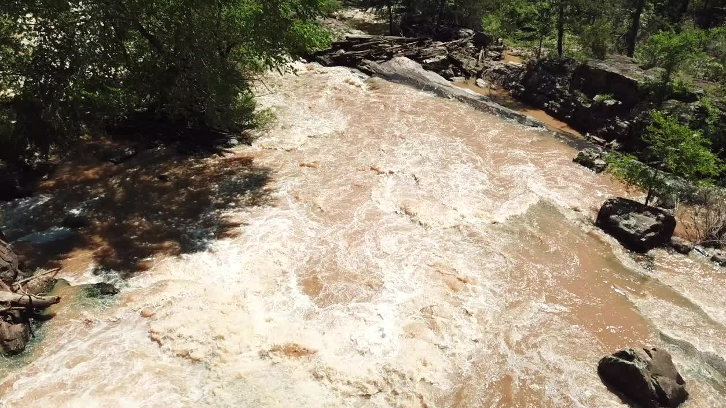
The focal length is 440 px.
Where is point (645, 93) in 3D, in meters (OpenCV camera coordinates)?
(11.10, -4.34, 17.19)

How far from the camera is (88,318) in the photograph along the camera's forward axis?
785 cm

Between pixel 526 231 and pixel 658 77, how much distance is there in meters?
10.9

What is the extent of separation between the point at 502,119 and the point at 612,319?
37.4ft

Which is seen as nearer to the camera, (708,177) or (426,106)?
(708,177)

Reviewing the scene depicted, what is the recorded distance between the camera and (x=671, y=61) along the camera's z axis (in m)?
16.2

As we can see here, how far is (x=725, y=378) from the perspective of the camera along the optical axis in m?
7.41

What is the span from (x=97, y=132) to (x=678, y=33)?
29497mm

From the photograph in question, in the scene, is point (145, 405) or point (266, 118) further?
point (266, 118)

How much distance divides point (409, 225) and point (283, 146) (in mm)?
6084

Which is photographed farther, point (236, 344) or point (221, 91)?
point (221, 91)

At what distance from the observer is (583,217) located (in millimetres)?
11843

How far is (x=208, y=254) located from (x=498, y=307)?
626cm

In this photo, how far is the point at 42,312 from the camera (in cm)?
787

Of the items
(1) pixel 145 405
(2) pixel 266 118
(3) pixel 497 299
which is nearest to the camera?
(1) pixel 145 405

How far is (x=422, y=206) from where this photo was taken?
38.8 feet

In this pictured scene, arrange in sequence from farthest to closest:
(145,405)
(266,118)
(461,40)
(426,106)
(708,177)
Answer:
(461,40) > (426,106) > (266,118) > (708,177) > (145,405)

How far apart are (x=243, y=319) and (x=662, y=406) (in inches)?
278

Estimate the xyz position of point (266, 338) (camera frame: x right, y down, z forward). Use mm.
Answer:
(-1690, 2355, 7719)

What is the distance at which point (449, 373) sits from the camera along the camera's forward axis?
7303 millimetres

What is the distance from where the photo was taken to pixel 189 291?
28.3ft

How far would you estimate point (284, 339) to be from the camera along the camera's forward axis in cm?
771

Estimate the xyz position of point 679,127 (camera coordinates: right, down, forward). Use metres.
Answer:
(7.89, -1.91, 10.93)
